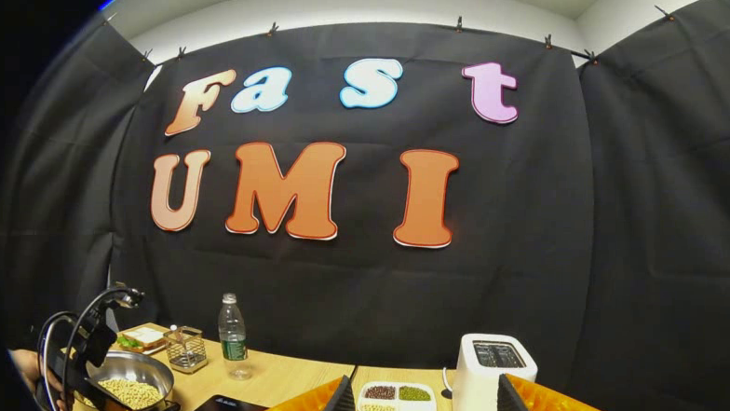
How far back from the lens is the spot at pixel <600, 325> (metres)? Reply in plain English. The distance between the lens and the spot at pixel <600, 325> is 0.56 m.
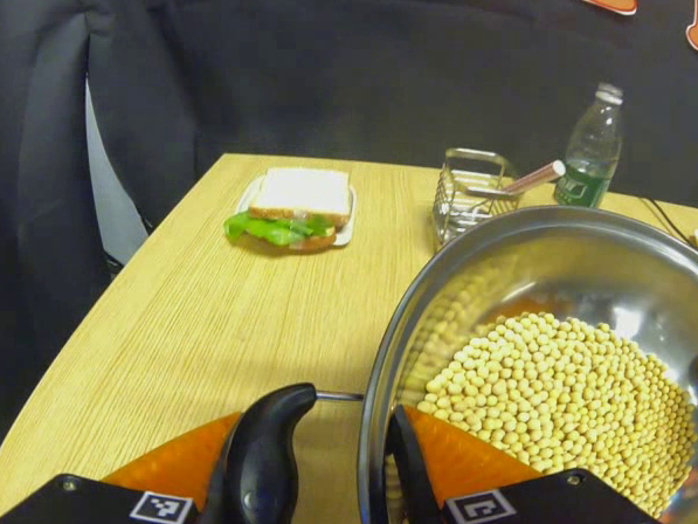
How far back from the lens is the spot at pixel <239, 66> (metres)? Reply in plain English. The distance between the lens and the spot at pixel <239, 66> is 0.52 m.
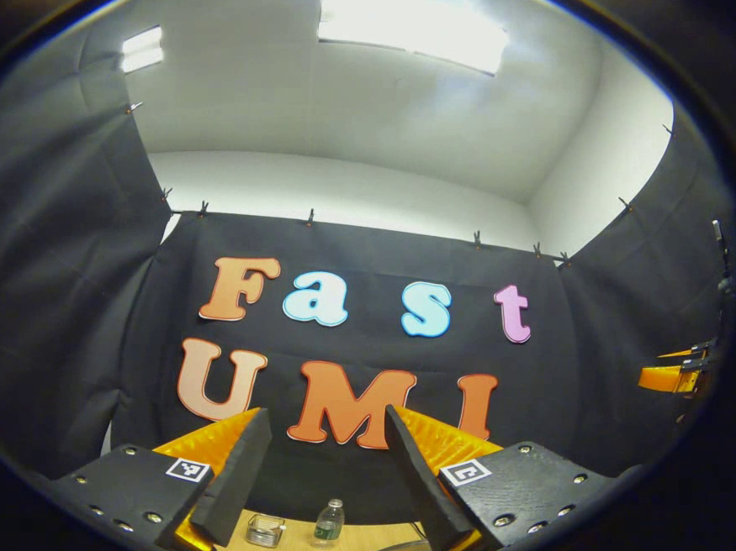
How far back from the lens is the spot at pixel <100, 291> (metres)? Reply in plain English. The distance between the lens and the spot at pixel <100, 291> is 0.47 m.
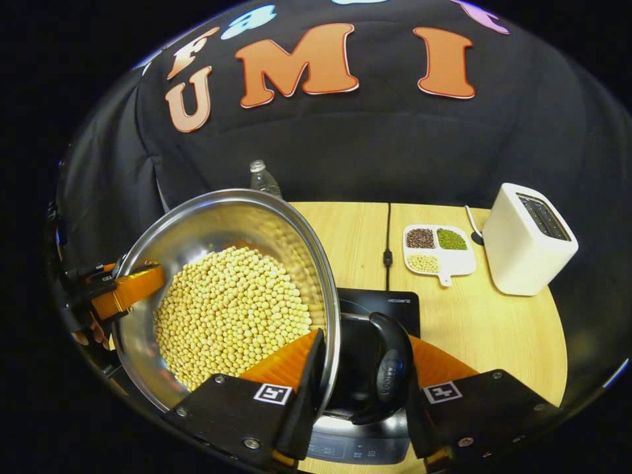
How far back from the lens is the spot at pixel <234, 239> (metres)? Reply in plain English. The distance between the lens and the spot at pixel <234, 239> is 0.23 m.
